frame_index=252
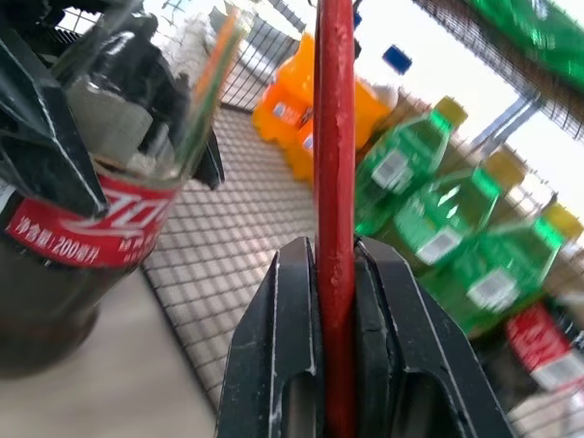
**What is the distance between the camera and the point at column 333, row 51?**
7.2 cm

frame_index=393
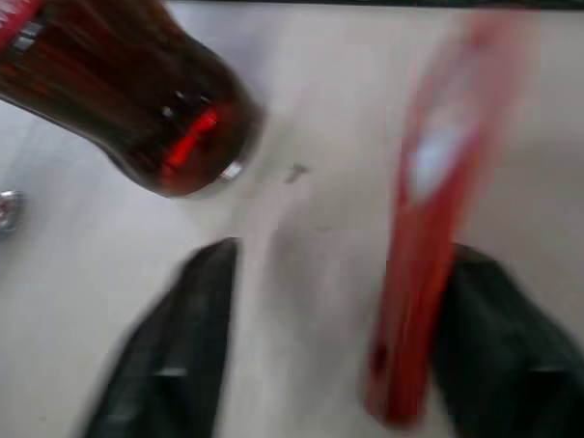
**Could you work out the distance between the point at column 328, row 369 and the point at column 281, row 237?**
4.4 cm

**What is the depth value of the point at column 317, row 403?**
10.1 cm

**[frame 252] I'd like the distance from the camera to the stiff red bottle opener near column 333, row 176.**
7.0 cm

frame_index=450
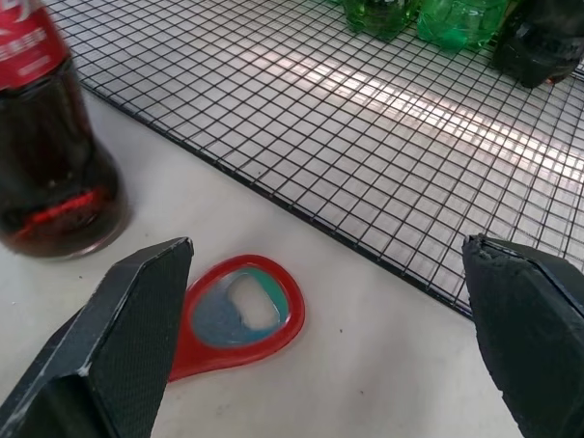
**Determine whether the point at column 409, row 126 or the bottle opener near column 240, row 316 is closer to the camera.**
the bottle opener near column 240, row 316

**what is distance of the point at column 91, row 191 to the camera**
15.5 cm

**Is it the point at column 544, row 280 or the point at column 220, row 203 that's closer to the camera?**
the point at column 544, row 280

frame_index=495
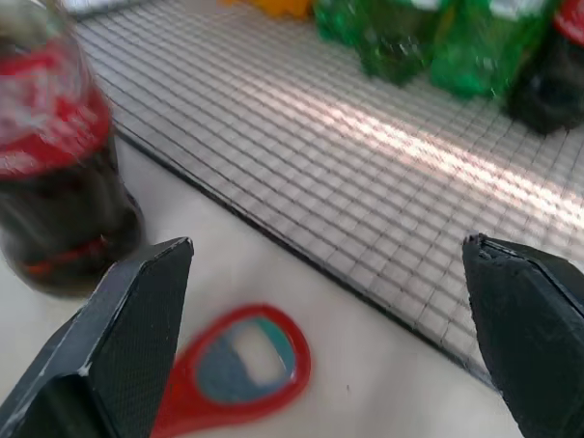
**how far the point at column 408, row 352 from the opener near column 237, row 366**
7.6 cm

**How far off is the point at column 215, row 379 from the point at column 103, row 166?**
9.3 cm

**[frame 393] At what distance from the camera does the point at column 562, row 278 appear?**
8.2 cm

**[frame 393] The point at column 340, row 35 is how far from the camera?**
14.5 cm

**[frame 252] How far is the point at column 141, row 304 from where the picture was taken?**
21.7 cm

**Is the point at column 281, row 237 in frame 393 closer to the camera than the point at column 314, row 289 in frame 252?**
no

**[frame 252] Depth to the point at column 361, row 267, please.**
7.6 cm

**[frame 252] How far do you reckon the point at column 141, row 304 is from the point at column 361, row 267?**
17.7 cm

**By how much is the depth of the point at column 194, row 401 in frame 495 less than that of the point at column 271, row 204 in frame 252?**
22.5 cm

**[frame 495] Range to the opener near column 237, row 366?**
15.8 cm

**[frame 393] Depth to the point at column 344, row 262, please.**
11.3 cm

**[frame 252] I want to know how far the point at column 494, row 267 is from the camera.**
29.6 cm

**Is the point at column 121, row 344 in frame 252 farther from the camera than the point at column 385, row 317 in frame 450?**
yes

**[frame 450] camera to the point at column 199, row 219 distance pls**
18.9 cm

